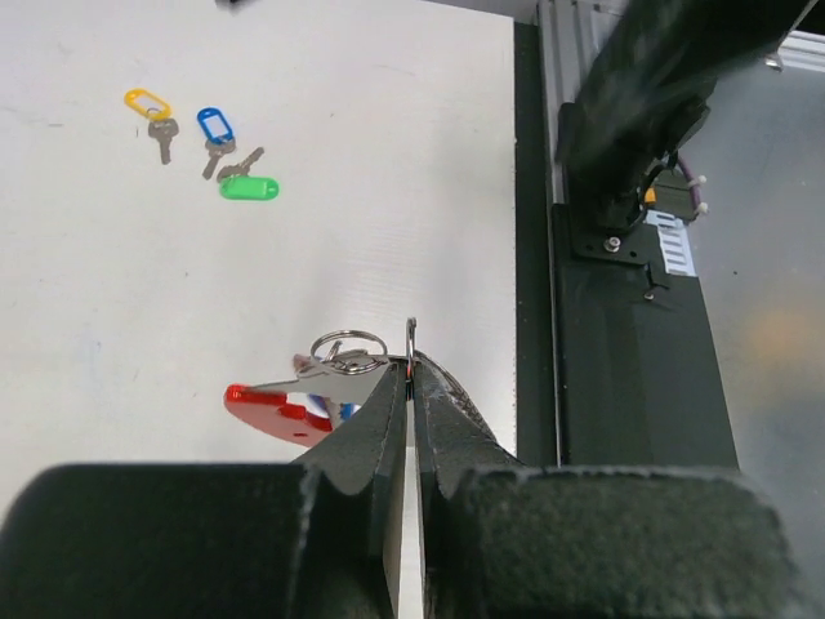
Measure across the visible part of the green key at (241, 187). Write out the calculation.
Real size ≈ 4.8 cm
Endpoints: (221, 187), (279, 187)
Apparent size = 279 − 221 = 58 px
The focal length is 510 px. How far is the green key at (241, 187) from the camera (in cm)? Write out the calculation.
Distance = focal length × real size ÷ apparent size = 510 × 4.8 ÷ 58 = 42.2 cm
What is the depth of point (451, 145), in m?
0.489
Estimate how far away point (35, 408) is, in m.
0.324
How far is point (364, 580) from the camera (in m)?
0.062
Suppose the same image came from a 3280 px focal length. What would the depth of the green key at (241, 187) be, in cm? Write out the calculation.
Distance = focal length × real size ÷ apparent size = 3280 × 4.8 ÷ 58 = 271.4 cm
